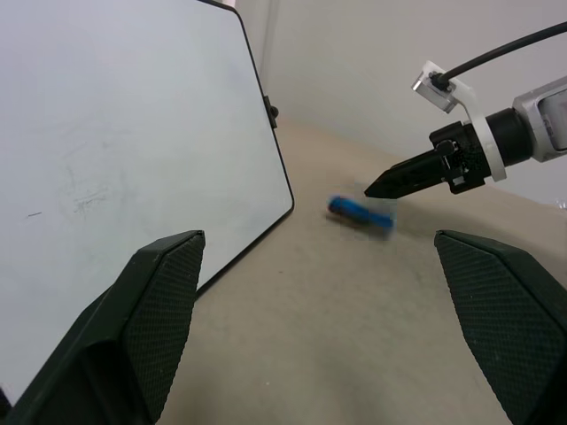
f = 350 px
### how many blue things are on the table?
there's just one blue thing on the table.

### How far is the board seen at 107,133 from me, looking through this camera?
It's roughly 16.2 centimetres from the lens.

### The spot at pixel 173,202: more than 9 centimetres from the lens or not?
yes

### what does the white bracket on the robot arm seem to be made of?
plastic, by the look of it

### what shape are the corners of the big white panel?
slightly rounded

